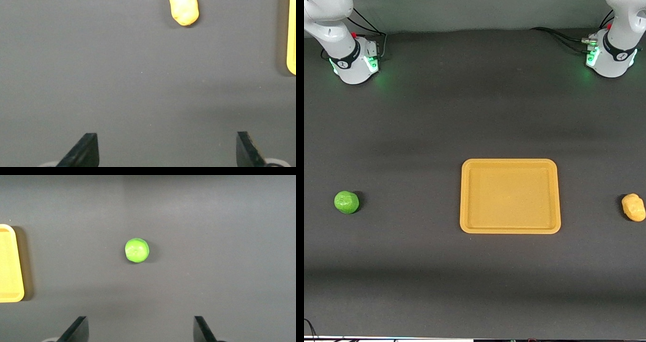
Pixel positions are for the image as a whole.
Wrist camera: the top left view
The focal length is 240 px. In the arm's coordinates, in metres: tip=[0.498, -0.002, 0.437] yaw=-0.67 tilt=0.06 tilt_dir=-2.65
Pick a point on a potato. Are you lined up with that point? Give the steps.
Potato: at (184, 5)
Going straight down, the gripper lands at: (183, 57)
Error right in the picture: about 0.007 m
Error up in the picture: about 0.125 m
Picture right, in the arm's axes = (cos(yaw), sin(yaw)) = (cos(-0.67), sin(-0.67)) = (0.784, -0.621)
Picture up, in the arm's axes = (-sin(yaw), cos(yaw)) = (0.621, 0.784)
Move = error right * picture right + error up * picture up = 0.007 * (0.784, -0.621) + 0.125 * (0.621, 0.784) = (0.083, 0.094) m
New position = tip + move = (0.498, -0.002) + (0.083, 0.094) = (0.581, 0.092) m
Distance to move = sqrt(0.083^2 + 0.094^2) = 0.125 m
Lined up (within 0.02 m)? 0.125 >= 0.02, so no
